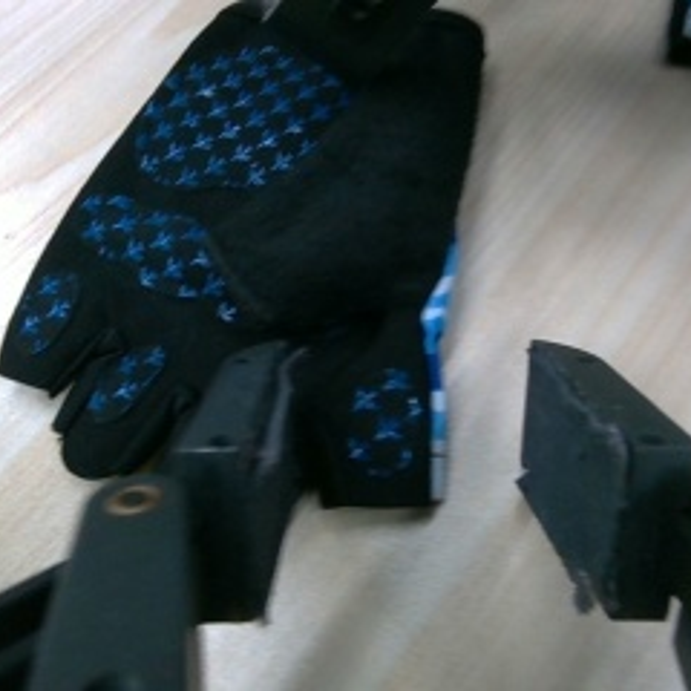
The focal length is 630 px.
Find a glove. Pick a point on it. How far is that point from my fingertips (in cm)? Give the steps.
Where the fingertips would meet: at (413, 387), depth ~ 11.4 cm
Glove: at (254, 228), depth ~ 11.9 cm
Forward = object depth - fingertip depth = 11.9 - 11.4 = 0.5 cm
Right of the fingertips ~ -3.0 cm
Down from the fingertips ~ -3.0 cm
Distance = sqrt(forward**2 + right**2 + down**2) = sqrt(0.5**2 + (-3.0)**2 + (-3.0)**2) = 4.3 cm
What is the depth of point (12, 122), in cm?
16.4
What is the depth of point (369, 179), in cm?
12.1
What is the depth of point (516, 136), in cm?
14.5
